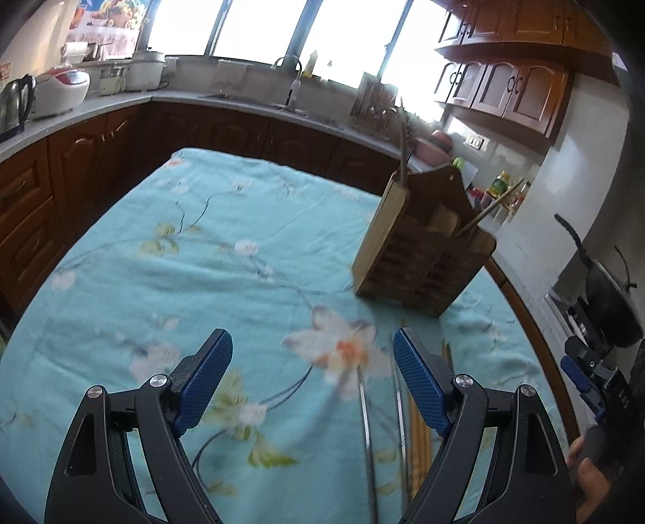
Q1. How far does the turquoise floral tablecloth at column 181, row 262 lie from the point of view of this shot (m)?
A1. Around 0.25 metres

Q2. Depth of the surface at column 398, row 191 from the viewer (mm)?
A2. Around 246 millimetres

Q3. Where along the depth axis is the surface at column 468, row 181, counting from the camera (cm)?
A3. Around 113 centimetres

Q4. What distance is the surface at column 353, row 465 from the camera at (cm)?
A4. Around 15 centimetres

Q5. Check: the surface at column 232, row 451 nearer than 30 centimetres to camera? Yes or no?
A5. Yes

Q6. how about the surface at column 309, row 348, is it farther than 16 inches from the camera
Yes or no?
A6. No

